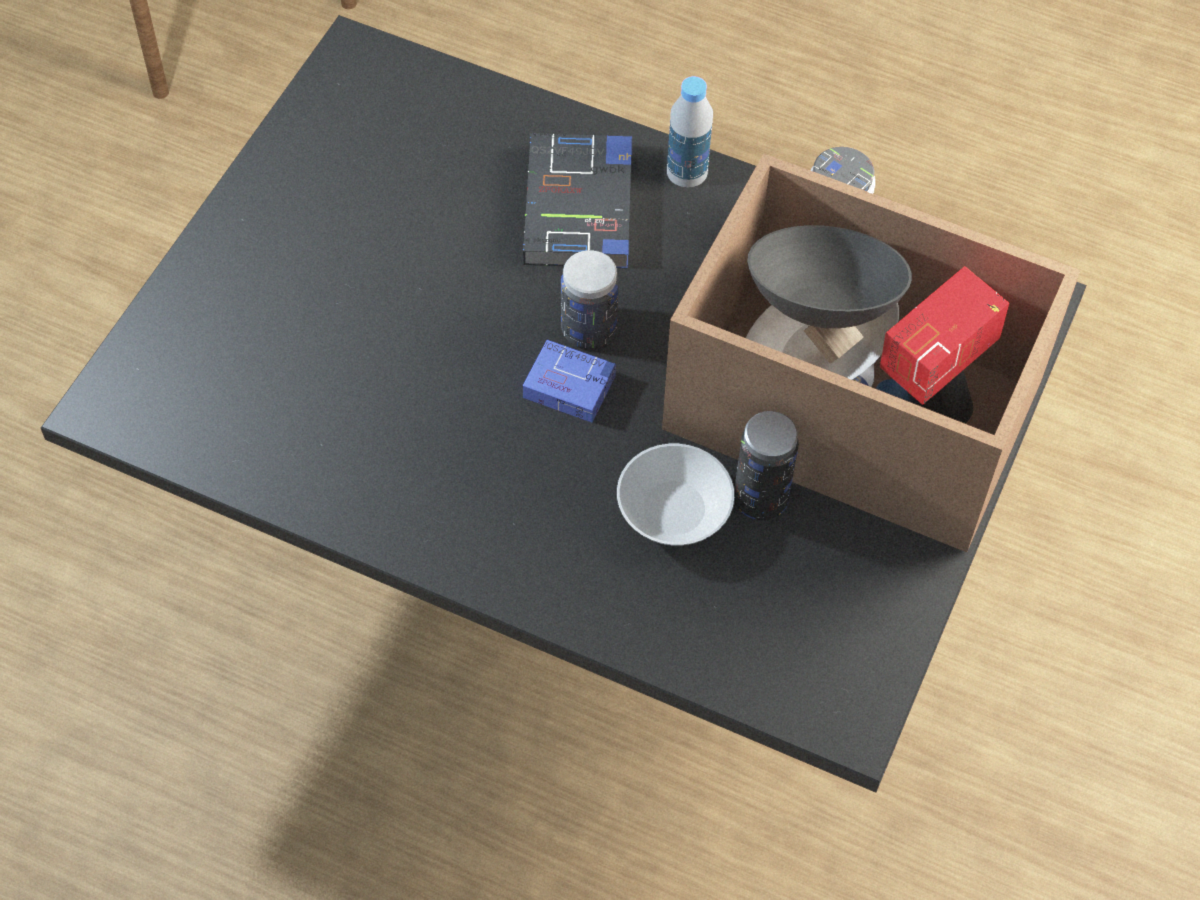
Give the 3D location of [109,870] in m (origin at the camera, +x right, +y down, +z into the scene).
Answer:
(-0.674, 0.578, 2.817)

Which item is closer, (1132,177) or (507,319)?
(507,319)

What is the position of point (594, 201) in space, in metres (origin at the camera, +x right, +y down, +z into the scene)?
(-0.007, -0.309, 2.548)

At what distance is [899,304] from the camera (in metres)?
2.432

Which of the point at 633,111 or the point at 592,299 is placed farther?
the point at 633,111

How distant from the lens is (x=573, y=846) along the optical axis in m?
2.846

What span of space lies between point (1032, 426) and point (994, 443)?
1.117 m

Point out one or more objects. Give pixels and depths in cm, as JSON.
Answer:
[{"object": "block", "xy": [833, 340], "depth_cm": 229.3}, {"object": "book", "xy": [577, 198], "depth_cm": 255.0}]

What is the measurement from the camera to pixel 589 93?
3.577 meters

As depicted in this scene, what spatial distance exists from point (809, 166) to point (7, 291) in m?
1.350

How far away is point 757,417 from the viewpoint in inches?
88.45

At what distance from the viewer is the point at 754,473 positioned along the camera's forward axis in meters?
2.258

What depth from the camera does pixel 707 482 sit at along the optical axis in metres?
2.353

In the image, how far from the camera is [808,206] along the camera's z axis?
2.363m

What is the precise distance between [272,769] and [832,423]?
1088 mm

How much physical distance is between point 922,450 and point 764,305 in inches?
14.74

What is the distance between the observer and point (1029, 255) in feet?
7.458

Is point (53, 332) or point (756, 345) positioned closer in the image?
point (756, 345)
